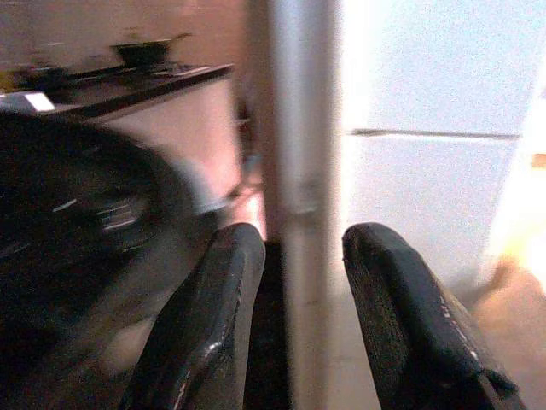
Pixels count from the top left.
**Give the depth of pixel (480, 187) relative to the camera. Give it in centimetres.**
28.0

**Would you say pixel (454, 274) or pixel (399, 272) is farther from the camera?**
pixel (454, 274)

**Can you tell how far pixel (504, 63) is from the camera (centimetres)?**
23.1

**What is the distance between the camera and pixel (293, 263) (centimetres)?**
37.6

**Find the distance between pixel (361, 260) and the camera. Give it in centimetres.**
8.8

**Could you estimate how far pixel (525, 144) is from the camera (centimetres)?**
25.6

